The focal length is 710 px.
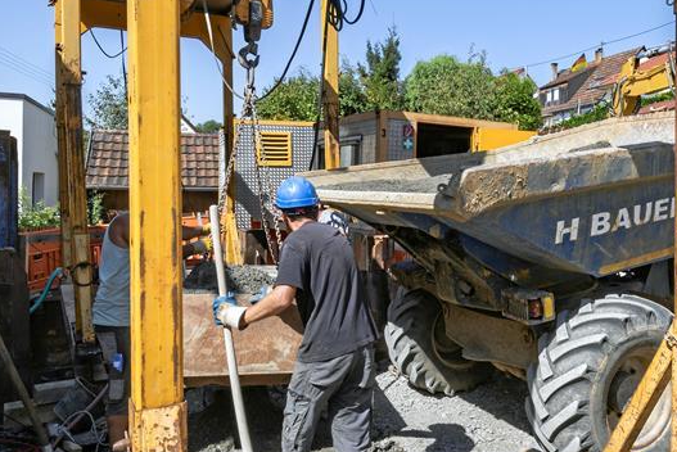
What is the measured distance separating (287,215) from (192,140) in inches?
327

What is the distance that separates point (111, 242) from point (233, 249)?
140 cm

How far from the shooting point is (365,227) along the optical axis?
5.34 meters

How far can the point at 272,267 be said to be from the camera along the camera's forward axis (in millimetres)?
5906

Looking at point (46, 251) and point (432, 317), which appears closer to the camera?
point (432, 317)

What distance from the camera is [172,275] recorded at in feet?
7.15

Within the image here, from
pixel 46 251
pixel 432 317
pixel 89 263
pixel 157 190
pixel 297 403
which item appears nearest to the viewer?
pixel 157 190

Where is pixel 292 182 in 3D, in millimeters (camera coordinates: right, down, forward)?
(-238, -244, 3988)

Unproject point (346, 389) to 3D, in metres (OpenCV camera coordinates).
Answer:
(0.06, 0.88, 3.90)

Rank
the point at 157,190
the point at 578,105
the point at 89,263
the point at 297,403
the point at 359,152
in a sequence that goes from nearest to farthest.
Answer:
the point at 157,190, the point at 297,403, the point at 89,263, the point at 359,152, the point at 578,105

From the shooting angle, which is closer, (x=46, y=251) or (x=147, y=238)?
(x=147, y=238)

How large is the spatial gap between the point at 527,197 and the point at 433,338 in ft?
7.42

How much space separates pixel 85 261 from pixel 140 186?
4615 millimetres

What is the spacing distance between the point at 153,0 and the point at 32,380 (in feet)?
17.6

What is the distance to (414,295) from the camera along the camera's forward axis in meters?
5.49

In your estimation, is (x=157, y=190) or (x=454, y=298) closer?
(x=157, y=190)

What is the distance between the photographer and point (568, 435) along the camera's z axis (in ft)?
12.6

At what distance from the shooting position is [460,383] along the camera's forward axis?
5.50 m

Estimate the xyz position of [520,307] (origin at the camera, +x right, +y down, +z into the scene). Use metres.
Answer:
(1.04, 0.46, 3.91)

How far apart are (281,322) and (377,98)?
1766 cm

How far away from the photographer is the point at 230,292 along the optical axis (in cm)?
514

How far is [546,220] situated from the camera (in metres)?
3.62

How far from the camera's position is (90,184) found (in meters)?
11.0
